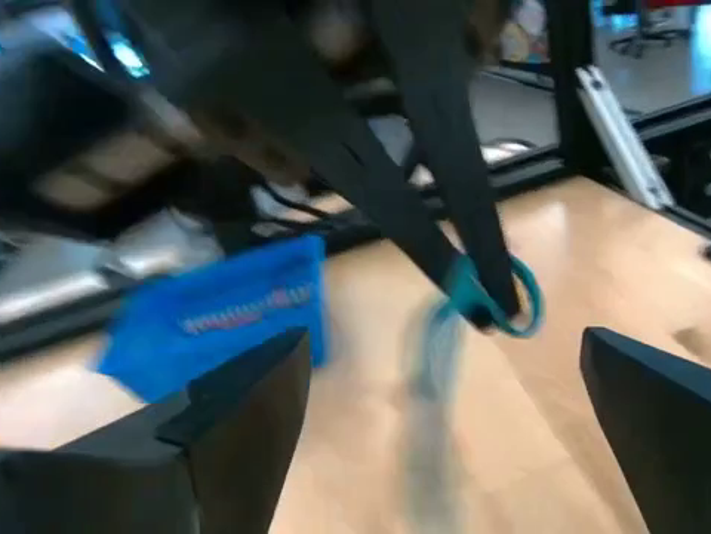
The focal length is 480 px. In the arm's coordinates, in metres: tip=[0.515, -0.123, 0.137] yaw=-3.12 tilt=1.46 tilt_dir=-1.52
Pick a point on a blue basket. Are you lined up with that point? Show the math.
Blue basket: pixel (205, 313)
Going straight down, the gripper lands at: (452, 355)
Error right in the picture ≈ -0.214 m
Error up in the picture ≈ 0.258 m
Picture right, in the arm's axes = (cos(yaw), sin(yaw)) = (cos(-3.12), sin(-3.12)) = (-1.000, -0.022)
Picture up, in the arm's axes = (-sin(yaw), cos(yaw)) = (0.022, -1.000)
Move = error right · picture right + error up · picture up = -0.214 · (-1.000, -0.022) + 0.258 · (0.022, -1.000) = (0.220, -0.253) m
New position = tip + move = (0.515, -0.123) + (0.220, -0.253) = (0.735, -0.376) m
Distance to move = √(0.220² + (-0.253)²) = 0.335 m
Lined up (within 0.02 m)? 0.335 ≥ 0.02, so no
